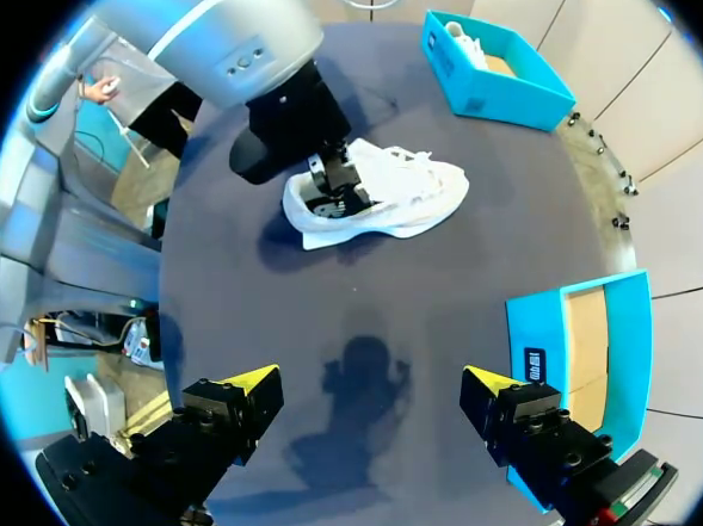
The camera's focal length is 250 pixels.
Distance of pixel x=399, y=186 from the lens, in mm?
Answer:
Seen from the camera, pixel x=399, y=186 lies at a depth of 304 millimeters.
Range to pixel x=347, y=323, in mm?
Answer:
Along the camera's viewing axis, pixel x=347, y=323 is 369 millimeters out.
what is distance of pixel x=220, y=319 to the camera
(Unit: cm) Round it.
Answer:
The depth of pixel x=220, y=319 is 38 centimeters.
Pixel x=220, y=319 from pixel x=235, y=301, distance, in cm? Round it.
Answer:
As the crow flies, pixel x=220, y=319 to pixel x=235, y=301 is 4 centimeters.
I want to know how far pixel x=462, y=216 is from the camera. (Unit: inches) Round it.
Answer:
Pixel x=462, y=216 appears at a camera distance of 16 inches.
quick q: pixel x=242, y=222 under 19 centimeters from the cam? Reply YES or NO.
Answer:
NO
